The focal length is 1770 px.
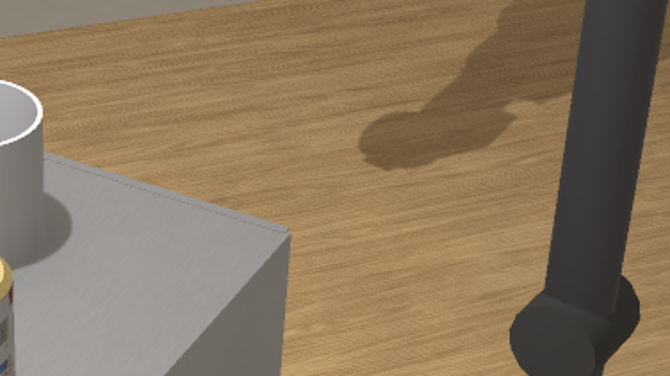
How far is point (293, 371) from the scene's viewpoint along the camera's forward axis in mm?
1354

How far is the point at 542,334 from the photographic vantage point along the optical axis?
46.85 inches

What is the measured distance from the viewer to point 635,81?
1094 mm

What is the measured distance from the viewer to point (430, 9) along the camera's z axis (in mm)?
1911

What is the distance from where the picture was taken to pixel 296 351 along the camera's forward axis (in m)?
1.376

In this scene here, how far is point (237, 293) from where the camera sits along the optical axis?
3.513 feet
